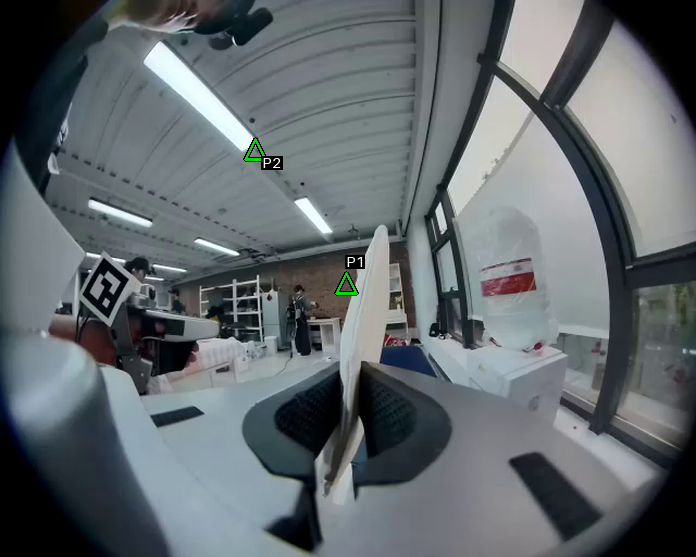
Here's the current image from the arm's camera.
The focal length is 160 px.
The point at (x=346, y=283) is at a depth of 4.31 m.
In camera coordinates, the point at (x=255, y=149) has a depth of 1.51 m.
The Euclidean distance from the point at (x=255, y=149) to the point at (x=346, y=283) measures 3.41 m.
